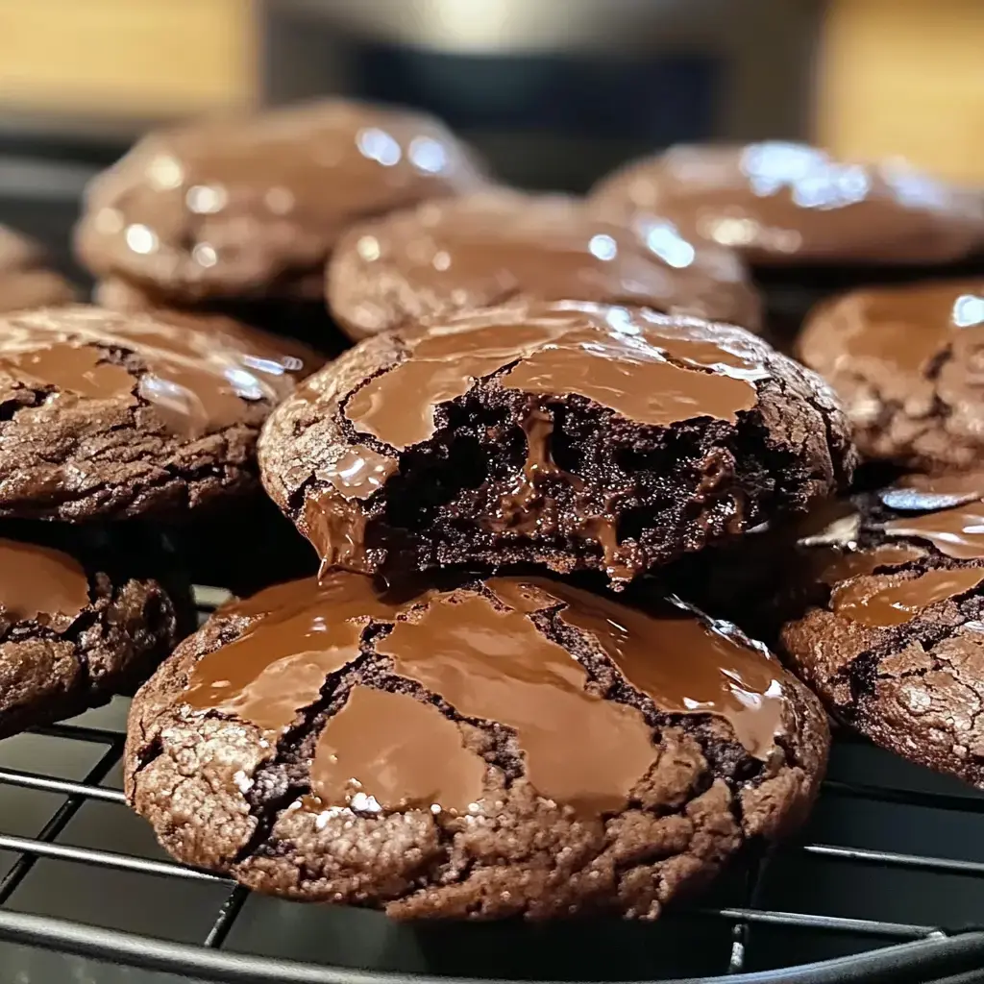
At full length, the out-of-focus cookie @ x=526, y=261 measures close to 7.2cm.
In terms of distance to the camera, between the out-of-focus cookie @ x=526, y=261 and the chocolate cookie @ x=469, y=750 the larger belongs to the out-of-focus cookie.
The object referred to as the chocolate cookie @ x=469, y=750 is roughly 9.4cm long.
